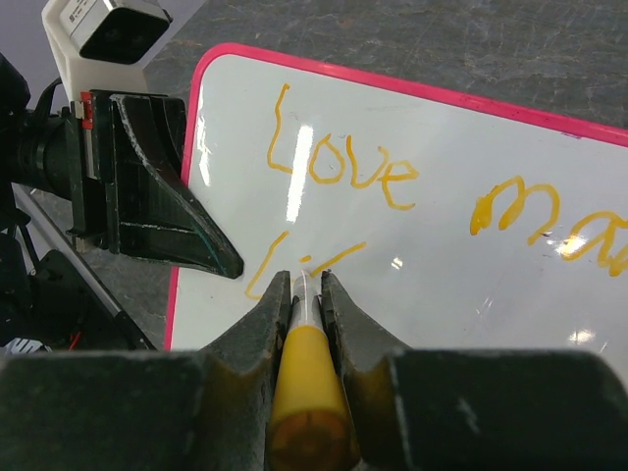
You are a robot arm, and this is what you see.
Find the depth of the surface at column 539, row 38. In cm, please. Somewhere near 38.8 centimetres.
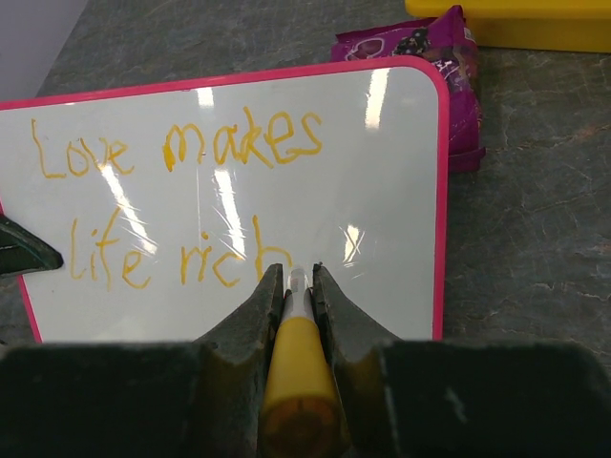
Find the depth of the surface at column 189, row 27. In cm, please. Somewhere near 57.9 centimetres.
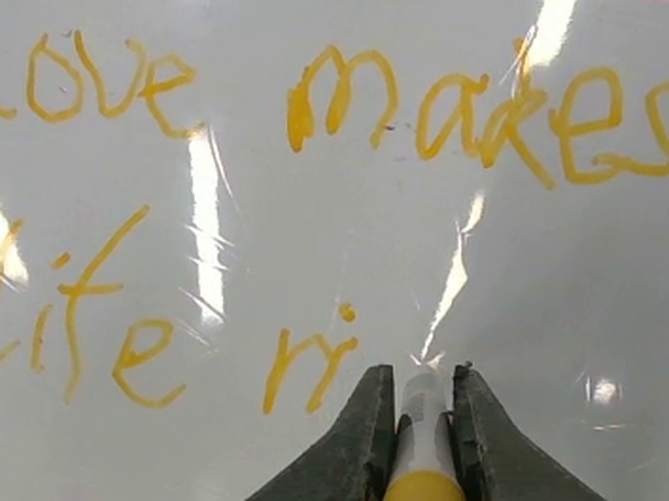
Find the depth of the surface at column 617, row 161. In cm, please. Somewhere near 19.8 centimetres.
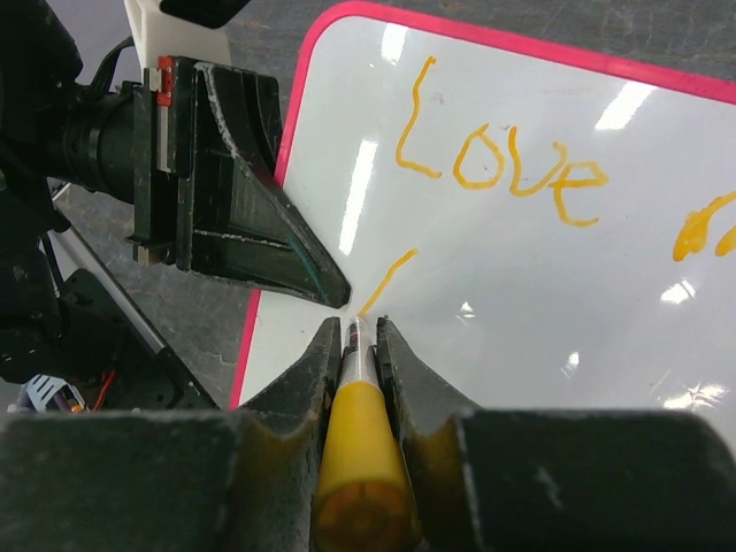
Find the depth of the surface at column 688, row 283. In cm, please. Somewhere near 15.7 centimetres.
